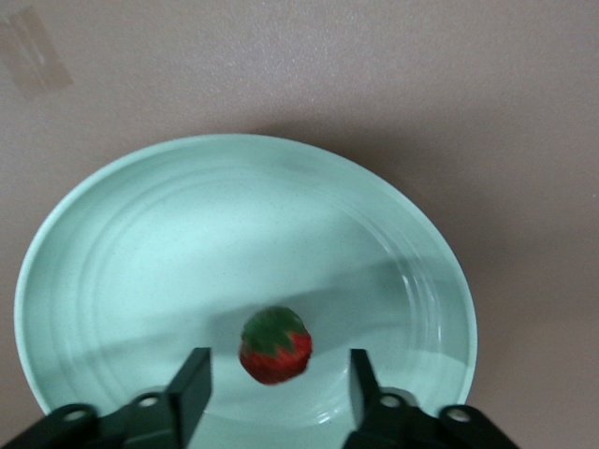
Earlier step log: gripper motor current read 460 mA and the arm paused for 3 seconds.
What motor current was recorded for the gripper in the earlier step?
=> 460 mA
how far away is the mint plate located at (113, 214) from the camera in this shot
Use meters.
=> 0.153
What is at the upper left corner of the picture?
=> A piece of brownish tape
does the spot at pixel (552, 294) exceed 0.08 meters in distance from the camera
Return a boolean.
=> True
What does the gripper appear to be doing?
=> Picking up or placing a strawberry
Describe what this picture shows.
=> A red strawberry with a green top sits on a mint green plate on a brownish surface, with two black gripper fingers on either side of it at the bottom.
